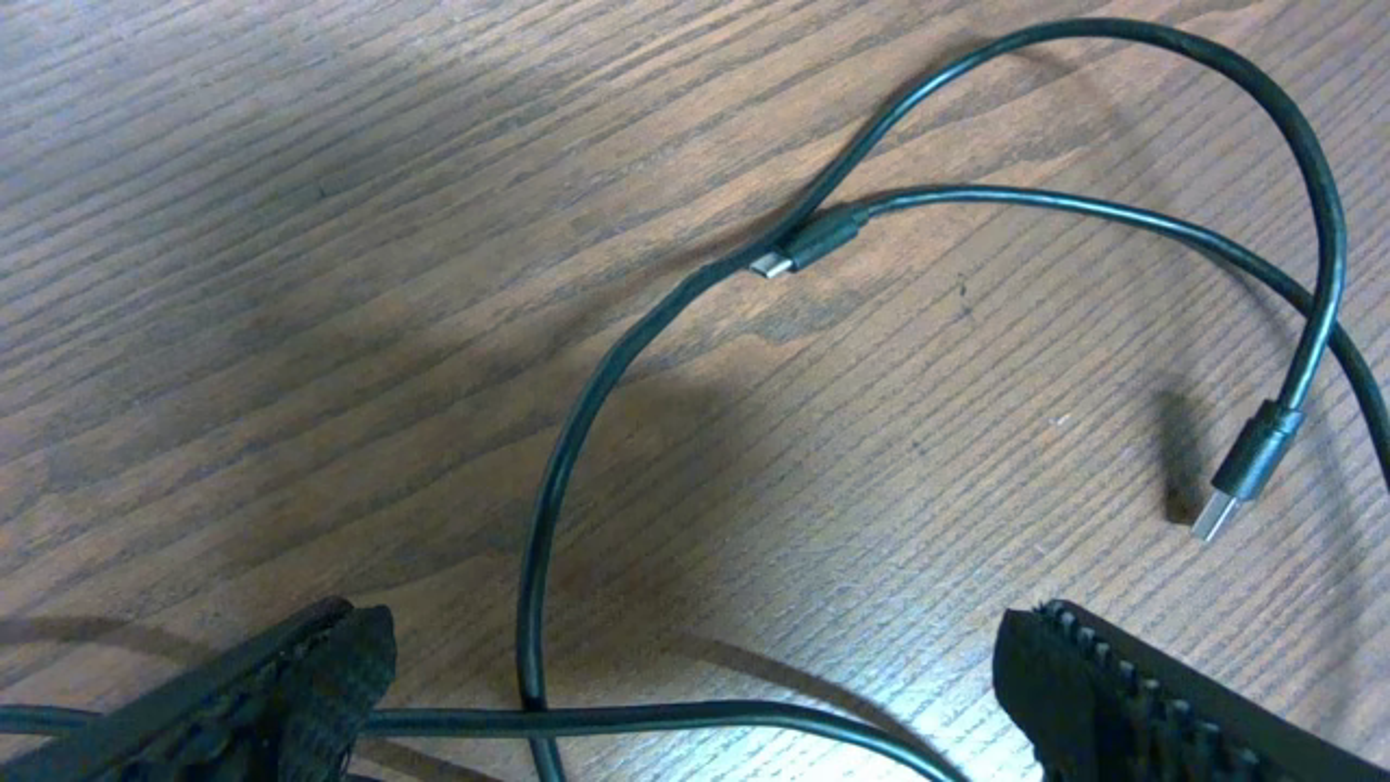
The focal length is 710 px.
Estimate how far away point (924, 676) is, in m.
0.160
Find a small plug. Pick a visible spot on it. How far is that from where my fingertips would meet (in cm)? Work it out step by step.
Where the fingertips would meet: at (694, 642), depth: about 9.5 cm
Small plug: at (1267, 433), depth: about 16.0 cm
Forward = object depth - fingertip depth = 16.0 - 9.5 = 6.5 cm
Right of the fingertips: about 13.1 cm
Down from the fingertips: about -2.4 cm
Straight-line distance = sqrt(forward^2 + right^2 + down^2) = sqrt(6.5^2 + 13.1^2 + (-2.4)^2) = 14.8 cm
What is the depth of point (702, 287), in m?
0.173
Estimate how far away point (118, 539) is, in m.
0.152
